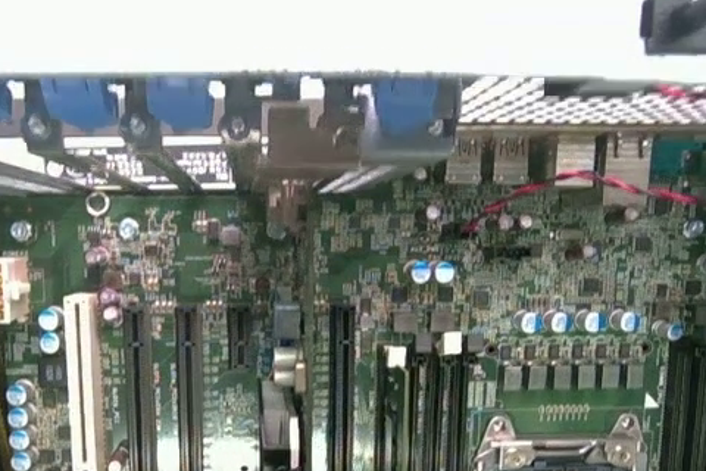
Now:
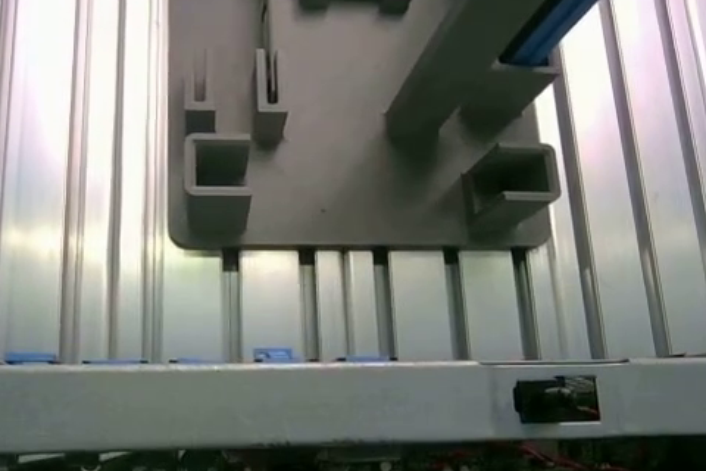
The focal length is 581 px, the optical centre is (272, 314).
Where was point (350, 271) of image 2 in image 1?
out of view
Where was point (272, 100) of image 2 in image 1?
out of view
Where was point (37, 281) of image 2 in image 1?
out of view
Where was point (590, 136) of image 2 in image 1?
out of view
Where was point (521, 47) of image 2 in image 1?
out of view
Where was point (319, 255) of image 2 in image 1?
out of view
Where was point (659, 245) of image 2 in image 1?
out of view
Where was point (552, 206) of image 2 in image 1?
out of view
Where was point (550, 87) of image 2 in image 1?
out of view
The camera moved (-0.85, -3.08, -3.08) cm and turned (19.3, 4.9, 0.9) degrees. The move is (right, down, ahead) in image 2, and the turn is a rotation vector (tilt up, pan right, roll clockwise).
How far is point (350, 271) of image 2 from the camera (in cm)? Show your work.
Match in image 1: out of view, so can't triangulate
Depth ≈ 30.7 cm
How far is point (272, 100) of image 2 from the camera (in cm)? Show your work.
Match in image 1: out of view, so can't triangulate
Depth ≈ 28.9 cm
